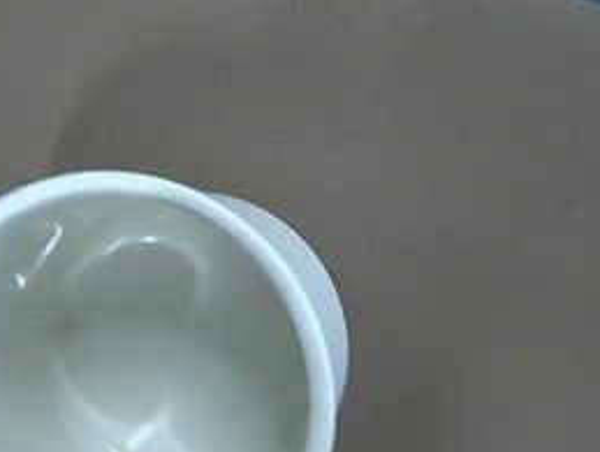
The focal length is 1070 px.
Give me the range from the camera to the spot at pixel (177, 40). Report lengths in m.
Close to 0.313m.
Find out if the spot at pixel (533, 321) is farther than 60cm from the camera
No.
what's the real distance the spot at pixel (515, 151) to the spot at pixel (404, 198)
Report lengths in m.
Roughly 0.035m in a straight line.
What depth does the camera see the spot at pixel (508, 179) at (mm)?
Its depth is about 303mm.
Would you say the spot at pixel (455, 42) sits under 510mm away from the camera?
Yes.
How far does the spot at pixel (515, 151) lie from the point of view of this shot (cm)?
The spot at pixel (515, 151) sits about 30.2cm away.
